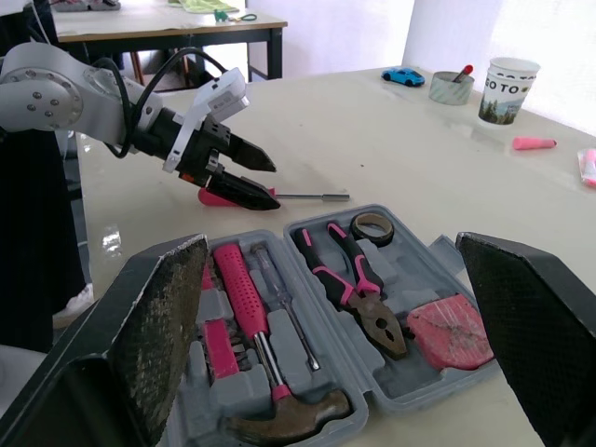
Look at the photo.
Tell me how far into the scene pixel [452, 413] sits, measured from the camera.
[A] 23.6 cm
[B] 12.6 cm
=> [A]
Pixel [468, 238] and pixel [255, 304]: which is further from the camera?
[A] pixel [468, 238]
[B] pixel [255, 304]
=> [B]
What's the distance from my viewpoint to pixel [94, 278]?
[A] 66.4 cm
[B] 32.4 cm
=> [B]
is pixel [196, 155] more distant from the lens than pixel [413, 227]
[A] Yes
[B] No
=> [B]
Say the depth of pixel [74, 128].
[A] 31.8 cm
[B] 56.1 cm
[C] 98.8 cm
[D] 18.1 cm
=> [A]
